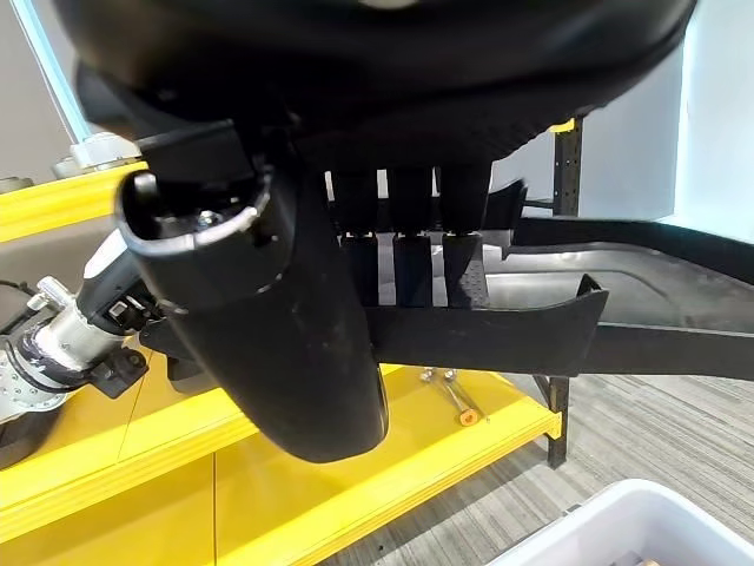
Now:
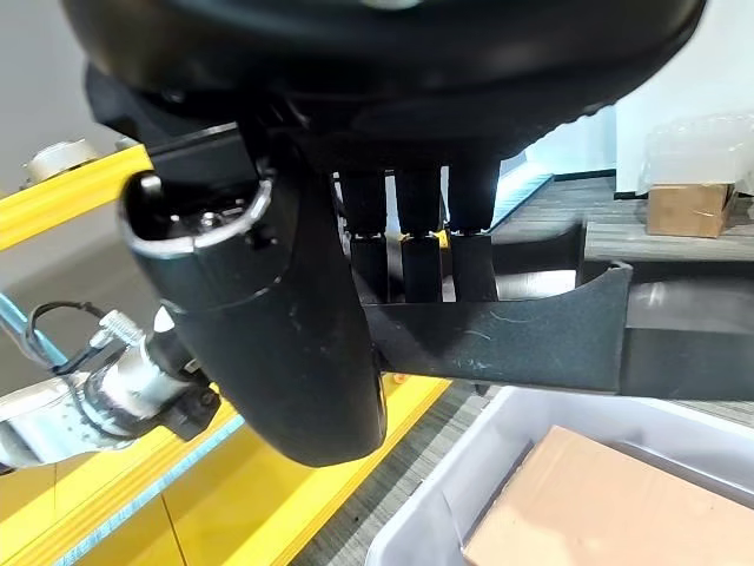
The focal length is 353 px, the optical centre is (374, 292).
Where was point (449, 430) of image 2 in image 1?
[504, 493]
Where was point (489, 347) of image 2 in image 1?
moved
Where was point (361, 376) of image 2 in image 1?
on the gripper
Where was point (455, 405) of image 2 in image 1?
[519, 468]
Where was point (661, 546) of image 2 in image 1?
out of view
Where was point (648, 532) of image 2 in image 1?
out of view
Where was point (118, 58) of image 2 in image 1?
on the gripper
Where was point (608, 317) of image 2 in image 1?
moved
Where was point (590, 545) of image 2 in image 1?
out of view
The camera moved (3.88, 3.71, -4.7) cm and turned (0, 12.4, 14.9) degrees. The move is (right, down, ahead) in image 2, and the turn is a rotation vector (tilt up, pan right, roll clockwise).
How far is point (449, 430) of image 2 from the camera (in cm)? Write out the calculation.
Match in image 1: (504, 493)
Lens distortion: small
With the camera's turn undone = (504, 493) rotated by (0, -12.4, -14.9) degrees = (466, 452)
Disparity in y = 452 - 430 = 22 px
Pixels from centre = 452 - 292 = 160 px
Depth = (focal length * move down - pixels from centre * move ahead) / disparity = (353 * 3.71 - 160 * (-4.7)) / 22 = (1309.63 - (-752)) / 22 = 2061.63 / 22 = 93.7 cm
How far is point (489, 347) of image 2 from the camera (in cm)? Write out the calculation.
Match in image 1: it moved, so can't triangulate
Estimated depth: about 9.3 cm
